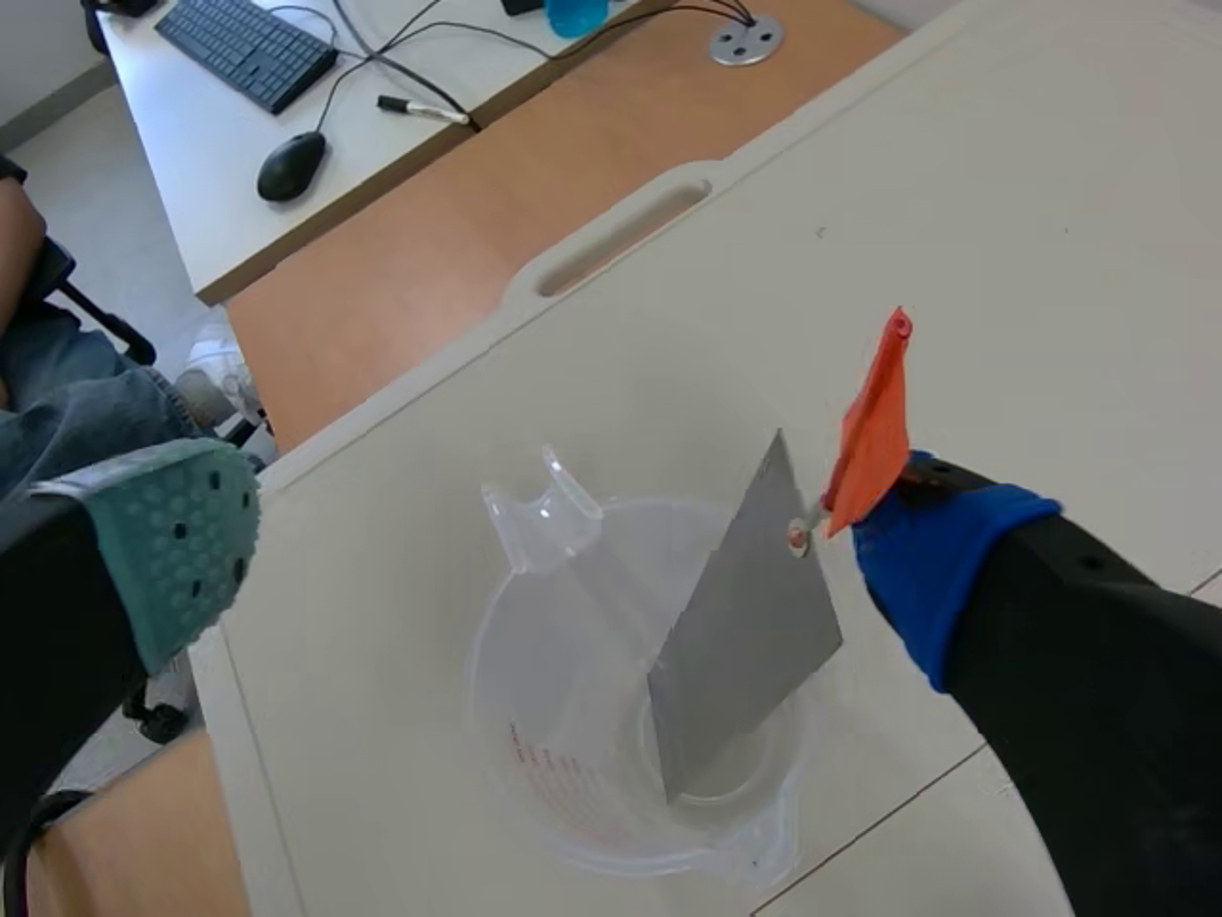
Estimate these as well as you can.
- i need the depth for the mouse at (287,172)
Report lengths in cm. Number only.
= 81.2
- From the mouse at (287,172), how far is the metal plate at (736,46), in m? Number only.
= 0.497
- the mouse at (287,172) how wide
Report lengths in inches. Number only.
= 2.1
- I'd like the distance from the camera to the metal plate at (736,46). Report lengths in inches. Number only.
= 29.6
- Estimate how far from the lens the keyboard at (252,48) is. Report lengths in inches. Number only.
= 38.3
